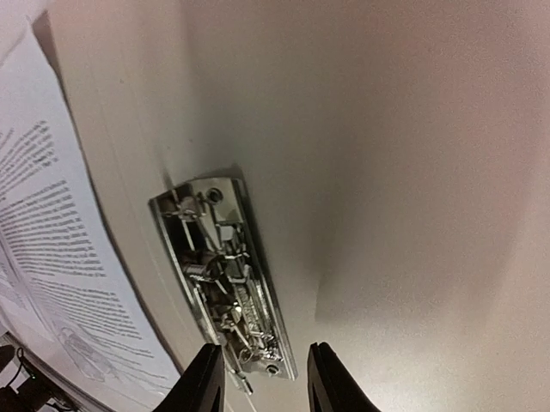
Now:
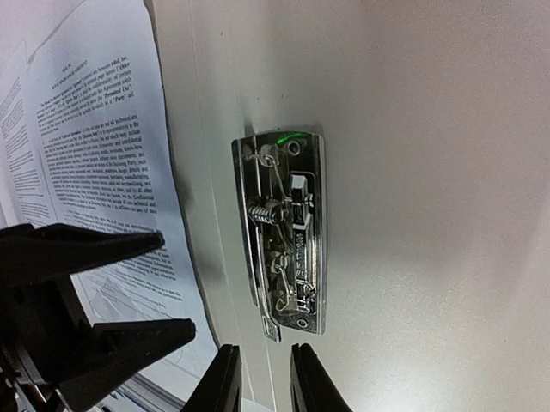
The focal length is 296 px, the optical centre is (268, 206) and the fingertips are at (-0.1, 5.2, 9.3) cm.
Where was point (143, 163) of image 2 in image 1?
[81, 228]
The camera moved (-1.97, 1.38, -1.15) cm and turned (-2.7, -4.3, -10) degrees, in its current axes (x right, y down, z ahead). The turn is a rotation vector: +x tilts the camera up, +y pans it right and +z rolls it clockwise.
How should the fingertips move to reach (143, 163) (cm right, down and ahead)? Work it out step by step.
Same point in image 1: (81, 228)
Lens distortion: too large to triangulate
Depth ≈ 16.1 cm
Right of the camera ≈ -7.3 cm
Down from the camera ≈ -2.5 cm
From the fingertips = (right, down, depth) − fingertips = (-7.3, -2.5, 16.1) − (-0.1, 5.2, 9.3) = (-7.2, -7.7, 6.8) cm
Between the fingers? no
